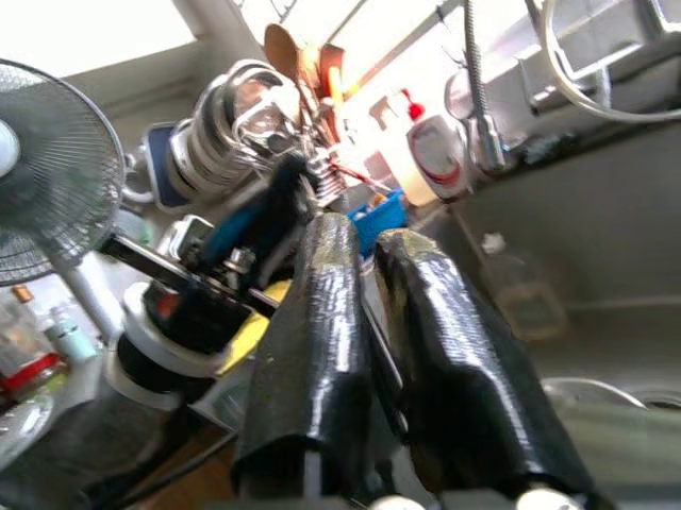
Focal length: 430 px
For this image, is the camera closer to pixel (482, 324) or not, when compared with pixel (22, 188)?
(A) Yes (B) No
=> A
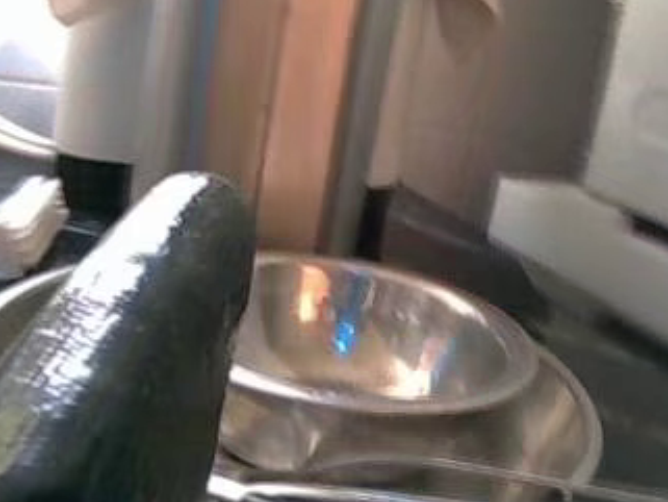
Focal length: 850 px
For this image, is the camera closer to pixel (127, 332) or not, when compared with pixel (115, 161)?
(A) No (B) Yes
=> B
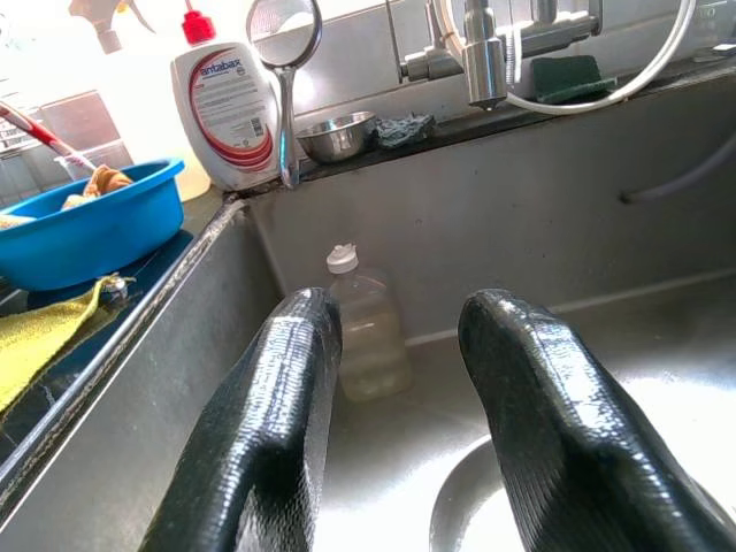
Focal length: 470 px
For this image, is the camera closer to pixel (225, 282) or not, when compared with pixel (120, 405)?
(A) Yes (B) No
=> B
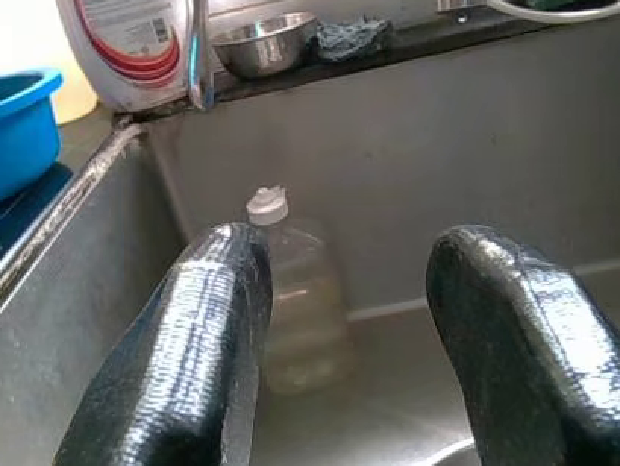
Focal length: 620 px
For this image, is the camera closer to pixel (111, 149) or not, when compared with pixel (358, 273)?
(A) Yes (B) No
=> A
